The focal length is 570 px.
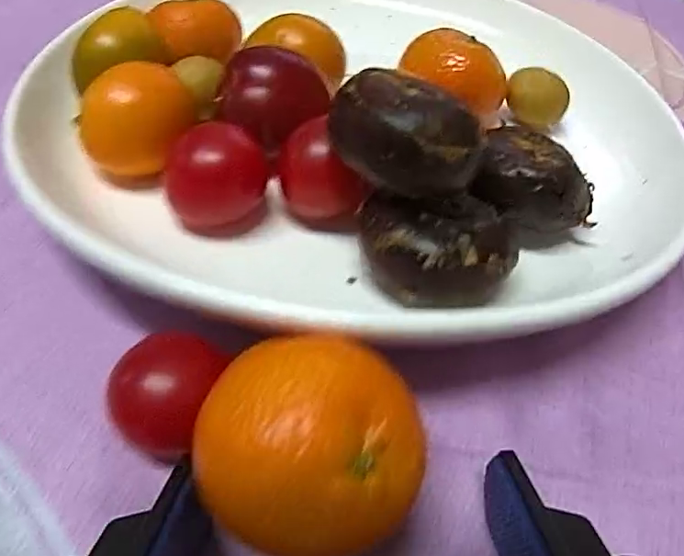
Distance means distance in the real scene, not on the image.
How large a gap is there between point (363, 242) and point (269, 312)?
44mm

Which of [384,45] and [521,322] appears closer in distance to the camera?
[521,322]

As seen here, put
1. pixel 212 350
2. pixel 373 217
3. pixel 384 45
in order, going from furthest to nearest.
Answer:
pixel 384 45, pixel 373 217, pixel 212 350

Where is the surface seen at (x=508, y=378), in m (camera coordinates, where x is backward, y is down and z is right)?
(-0.145, 0.026, 0.044)

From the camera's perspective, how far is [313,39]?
195mm

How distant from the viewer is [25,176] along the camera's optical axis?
0.443 ft

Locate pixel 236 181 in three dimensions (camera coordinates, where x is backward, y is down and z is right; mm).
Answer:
(-151, -26, -29)

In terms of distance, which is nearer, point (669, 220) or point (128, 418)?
point (128, 418)

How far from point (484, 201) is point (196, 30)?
0.440ft

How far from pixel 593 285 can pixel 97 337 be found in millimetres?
132

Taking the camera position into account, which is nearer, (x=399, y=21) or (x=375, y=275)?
(x=375, y=275)

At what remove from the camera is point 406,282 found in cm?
13.5

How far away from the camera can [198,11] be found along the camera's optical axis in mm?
207

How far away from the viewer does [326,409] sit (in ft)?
0.302

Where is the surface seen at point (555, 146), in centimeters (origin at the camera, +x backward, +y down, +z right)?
(-16.1, -4.1, 6.4)

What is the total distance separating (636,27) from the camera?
11.96 inches

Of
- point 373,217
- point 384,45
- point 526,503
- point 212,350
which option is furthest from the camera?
point 384,45

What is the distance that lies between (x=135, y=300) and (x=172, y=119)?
0.056m

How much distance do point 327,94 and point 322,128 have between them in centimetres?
2.4

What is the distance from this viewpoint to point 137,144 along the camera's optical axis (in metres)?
0.160

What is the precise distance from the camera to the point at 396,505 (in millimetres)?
95

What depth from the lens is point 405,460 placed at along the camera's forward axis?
9.6 cm
